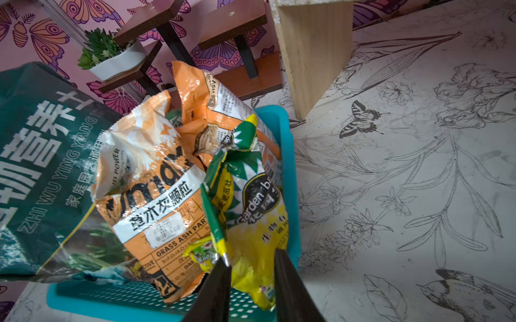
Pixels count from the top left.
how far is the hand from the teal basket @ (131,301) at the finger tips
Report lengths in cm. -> 21.5 cm.
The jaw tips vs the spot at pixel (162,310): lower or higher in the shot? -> Higher.
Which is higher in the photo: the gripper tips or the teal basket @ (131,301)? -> The gripper tips.
